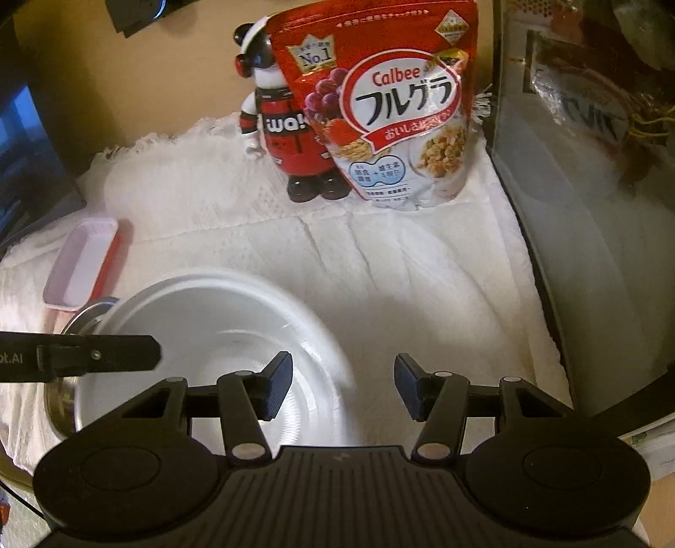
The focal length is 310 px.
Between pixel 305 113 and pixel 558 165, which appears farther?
pixel 305 113

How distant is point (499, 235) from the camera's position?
30.4 cm

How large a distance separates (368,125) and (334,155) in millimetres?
53

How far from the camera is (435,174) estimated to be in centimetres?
31.9

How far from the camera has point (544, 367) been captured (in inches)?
7.61

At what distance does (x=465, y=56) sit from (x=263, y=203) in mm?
315

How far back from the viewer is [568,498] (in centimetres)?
3.4

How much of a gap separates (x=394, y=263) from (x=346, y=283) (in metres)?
0.052

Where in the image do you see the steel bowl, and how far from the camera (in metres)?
[87, 314], 0.284 metres

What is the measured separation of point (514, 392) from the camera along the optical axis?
75 millimetres

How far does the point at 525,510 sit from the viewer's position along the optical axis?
0.035m

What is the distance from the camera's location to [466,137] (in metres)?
0.319

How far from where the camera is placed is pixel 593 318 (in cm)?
15.7

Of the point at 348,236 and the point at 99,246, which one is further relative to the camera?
the point at 99,246

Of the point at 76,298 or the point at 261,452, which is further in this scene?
the point at 76,298

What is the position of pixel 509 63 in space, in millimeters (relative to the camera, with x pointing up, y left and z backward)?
(242, -181, -248)

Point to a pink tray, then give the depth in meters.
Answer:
[80, 261], 0.393 meters

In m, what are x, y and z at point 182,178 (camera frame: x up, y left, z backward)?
(0.159, 0.244, -0.415)

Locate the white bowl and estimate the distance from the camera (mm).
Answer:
(211, 321), 149 mm

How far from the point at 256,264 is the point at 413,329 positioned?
7.41 inches
